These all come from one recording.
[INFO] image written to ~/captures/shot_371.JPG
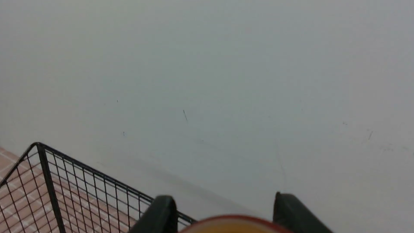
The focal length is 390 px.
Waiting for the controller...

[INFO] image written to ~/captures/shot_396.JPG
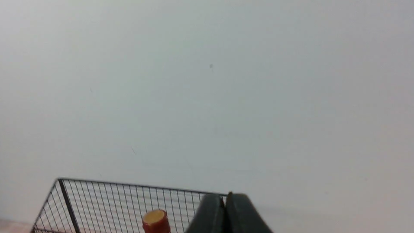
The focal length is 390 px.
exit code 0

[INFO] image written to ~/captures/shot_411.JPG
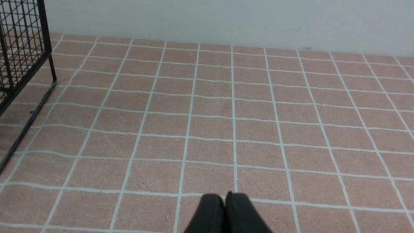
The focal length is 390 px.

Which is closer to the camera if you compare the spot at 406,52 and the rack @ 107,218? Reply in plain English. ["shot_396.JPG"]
The spot at 406,52.
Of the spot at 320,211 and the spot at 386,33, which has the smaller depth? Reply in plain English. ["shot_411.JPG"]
The spot at 320,211 is closer.
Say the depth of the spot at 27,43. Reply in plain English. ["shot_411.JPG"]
The depth is 49.8 cm.
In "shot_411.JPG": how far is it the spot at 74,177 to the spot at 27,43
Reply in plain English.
That's roughly 23.0 cm.
